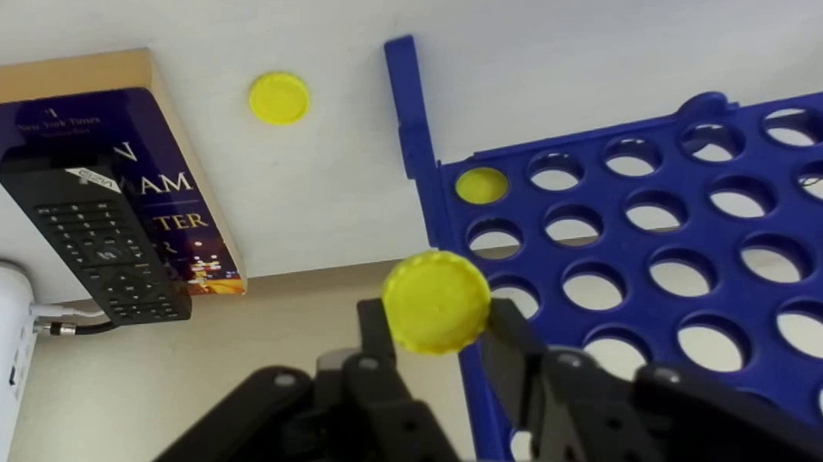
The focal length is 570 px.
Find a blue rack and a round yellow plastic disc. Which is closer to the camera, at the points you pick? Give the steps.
Blue rack: at (769, 169), depth ≈ 24.1 cm
Round yellow plastic disc: at (482, 182), depth ≈ 27.5 cm
Depths: 24.1 < 27.5
Closer to the camera: blue rack
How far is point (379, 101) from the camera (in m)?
0.313
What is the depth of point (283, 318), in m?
0.482
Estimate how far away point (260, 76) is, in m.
0.295
